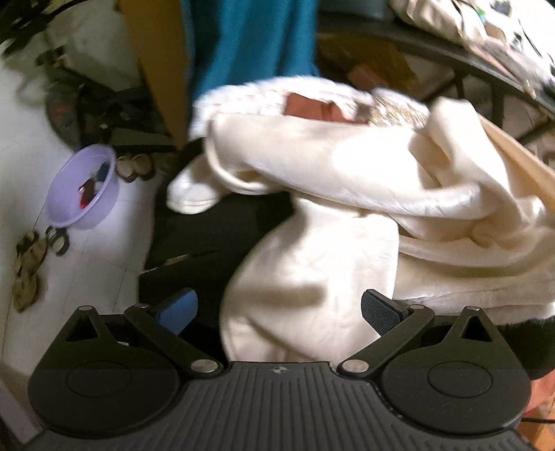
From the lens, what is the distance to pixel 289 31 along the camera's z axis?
0.303m

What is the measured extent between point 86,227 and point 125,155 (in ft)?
1.266

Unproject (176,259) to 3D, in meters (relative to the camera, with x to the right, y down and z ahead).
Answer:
(-0.104, 0.029, 0.248)

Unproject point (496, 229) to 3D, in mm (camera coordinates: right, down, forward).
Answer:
(163, -1, 144)

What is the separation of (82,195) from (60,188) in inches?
5.27

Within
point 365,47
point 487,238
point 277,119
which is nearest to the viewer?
point 487,238

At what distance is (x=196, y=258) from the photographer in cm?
24.0

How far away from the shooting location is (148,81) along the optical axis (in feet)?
1.421

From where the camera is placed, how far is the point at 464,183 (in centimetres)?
15.2

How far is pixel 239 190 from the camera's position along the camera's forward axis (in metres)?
0.210

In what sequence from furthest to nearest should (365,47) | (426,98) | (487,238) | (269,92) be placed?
(426,98)
(365,47)
(269,92)
(487,238)

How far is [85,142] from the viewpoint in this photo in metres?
0.980

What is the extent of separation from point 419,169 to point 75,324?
217mm

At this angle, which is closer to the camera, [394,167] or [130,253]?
[394,167]

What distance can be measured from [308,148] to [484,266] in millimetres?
159

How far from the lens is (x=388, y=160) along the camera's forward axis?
0.170 m

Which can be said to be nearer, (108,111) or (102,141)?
(108,111)

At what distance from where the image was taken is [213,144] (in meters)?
0.211

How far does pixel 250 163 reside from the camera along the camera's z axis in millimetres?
191

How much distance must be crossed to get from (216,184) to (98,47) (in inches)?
54.71

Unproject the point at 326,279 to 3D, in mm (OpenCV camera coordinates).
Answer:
(32, 33, 172)

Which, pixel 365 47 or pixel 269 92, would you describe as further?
pixel 365 47

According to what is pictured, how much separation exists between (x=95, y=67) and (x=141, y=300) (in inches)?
55.62
